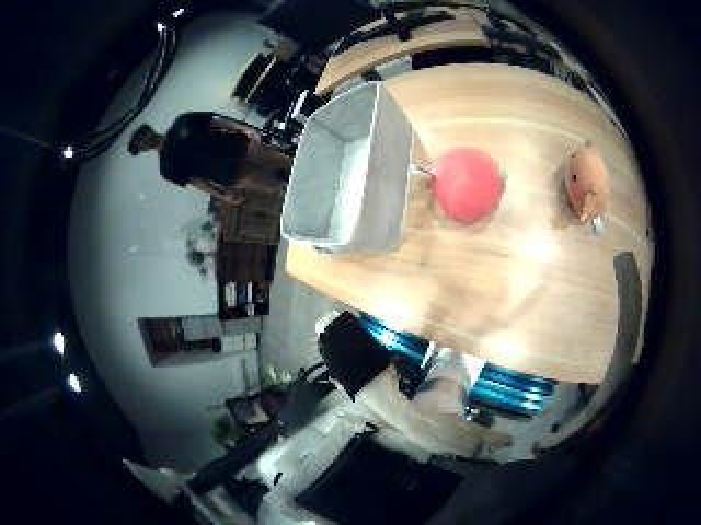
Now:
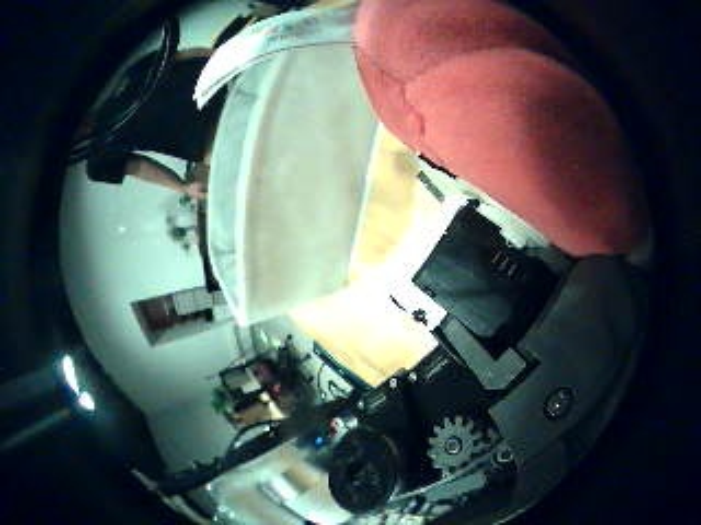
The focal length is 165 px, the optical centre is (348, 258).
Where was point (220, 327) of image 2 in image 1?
[226, 358]
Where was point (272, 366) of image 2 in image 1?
[283, 399]
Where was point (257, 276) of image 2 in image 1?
[365, 205]
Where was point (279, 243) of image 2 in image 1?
[376, 192]
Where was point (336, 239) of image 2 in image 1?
[396, 206]
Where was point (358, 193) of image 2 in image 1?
[404, 183]
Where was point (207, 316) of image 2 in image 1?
[214, 347]
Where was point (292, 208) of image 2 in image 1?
[381, 176]
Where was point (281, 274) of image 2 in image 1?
[374, 212]
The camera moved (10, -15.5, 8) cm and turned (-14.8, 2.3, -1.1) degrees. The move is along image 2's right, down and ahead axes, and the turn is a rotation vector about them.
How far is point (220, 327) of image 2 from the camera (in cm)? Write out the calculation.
Same point in image 1: (226, 358)
Lens distortion: too large to triangulate
Depth by eye ≈ 259.3 cm
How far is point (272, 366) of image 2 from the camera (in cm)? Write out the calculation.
Same point in image 1: (283, 399)
Lens distortion: too large to triangulate
Depth by eye ≈ 176.4 cm
